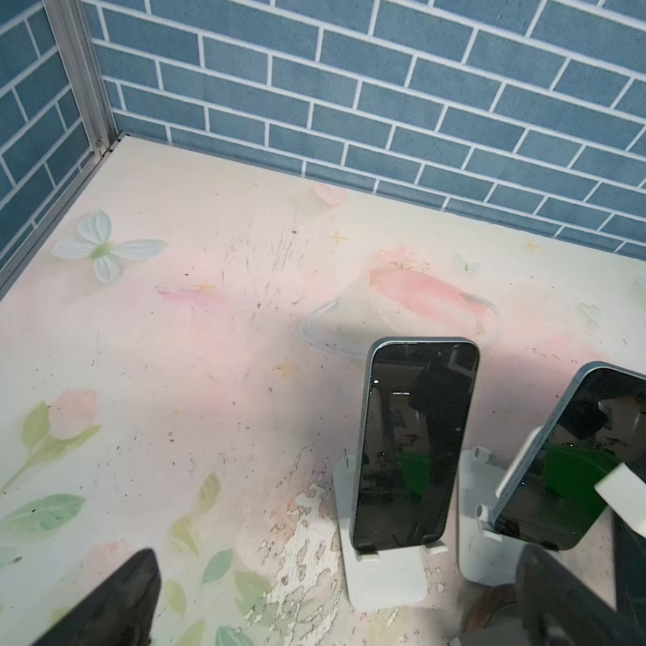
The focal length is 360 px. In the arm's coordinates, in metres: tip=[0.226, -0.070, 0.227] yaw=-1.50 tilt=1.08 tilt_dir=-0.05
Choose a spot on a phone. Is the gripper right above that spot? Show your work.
Phone: pixel (414, 447)
Where the gripper would land: (267, 601)
Offset right in the image ~ 0.078 m
Offset up in the image ~ 0.074 m
Image right, in the arm's axes = (cos(yaw), sin(yaw)) = (cos(-1.50), sin(-1.50)) = (0.071, -0.997)
Image up, in the arm's axes = (-sin(yaw), cos(yaw)) = (0.997, 0.071)
Move = offset right * image right + offset up * image up = 0.078 * (0.071, -0.997) + 0.074 * (0.997, 0.071) = (0.079, -0.073) m
Goal = tip + move = (0.226, -0.070) + (0.079, -0.073) = (0.305, -0.143) m
Distance to move = sqrt(0.079**2 + (-0.073)**2) = 0.108 m
Lined up (within 0.02 m)? 0.108 >= 0.02, so no
